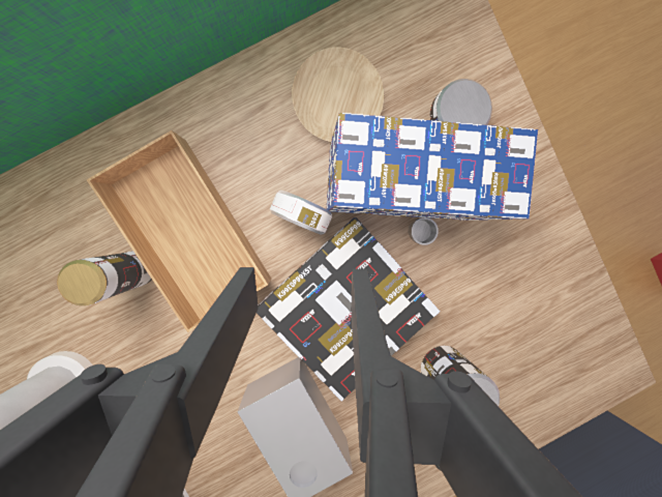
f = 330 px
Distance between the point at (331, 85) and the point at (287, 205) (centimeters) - 21.0 cm
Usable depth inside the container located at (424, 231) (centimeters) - 2.0 cm
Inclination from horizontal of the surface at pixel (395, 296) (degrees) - 0 degrees
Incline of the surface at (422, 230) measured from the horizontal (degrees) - 0 degrees
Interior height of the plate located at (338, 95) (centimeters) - 1.1 cm
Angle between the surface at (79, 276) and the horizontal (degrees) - 0 degrees
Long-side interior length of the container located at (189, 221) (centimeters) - 23.9 cm
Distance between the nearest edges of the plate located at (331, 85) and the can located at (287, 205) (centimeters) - 9.6 cm
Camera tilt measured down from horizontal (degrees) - 84 degrees
